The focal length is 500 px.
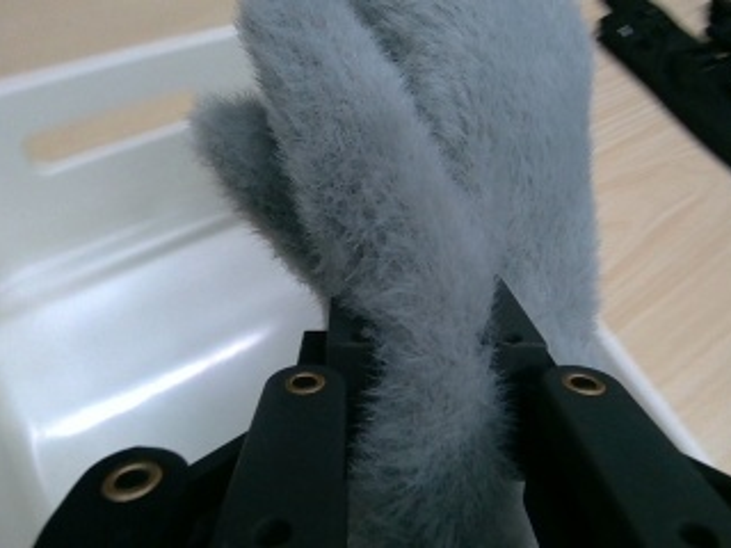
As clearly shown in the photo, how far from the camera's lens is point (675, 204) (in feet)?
1.123

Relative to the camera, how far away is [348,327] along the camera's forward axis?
8.8cm

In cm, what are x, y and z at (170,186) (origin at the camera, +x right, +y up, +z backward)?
(-9.8, 4.4, -24.9)

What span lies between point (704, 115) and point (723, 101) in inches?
1.08

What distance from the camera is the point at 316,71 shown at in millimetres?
87

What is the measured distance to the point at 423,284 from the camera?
0.279 feet

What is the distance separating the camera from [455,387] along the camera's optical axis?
0.080 metres

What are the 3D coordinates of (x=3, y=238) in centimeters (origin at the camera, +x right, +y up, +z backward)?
(-16.0, 1.6, -21.8)

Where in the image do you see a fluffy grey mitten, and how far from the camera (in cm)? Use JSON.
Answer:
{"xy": [435, 218], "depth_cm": 8.8}

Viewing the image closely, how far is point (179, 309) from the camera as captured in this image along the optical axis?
246 millimetres

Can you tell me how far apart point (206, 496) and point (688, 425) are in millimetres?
291

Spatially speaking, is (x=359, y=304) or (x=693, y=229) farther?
(x=693, y=229)

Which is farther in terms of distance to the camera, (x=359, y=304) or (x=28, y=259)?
(x=28, y=259)

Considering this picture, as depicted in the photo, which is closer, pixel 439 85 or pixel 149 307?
pixel 439 85

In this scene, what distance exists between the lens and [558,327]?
0.119 m

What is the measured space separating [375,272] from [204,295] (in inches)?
7.28

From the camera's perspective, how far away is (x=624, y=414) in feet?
0.216

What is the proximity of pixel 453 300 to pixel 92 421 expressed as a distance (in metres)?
0.198
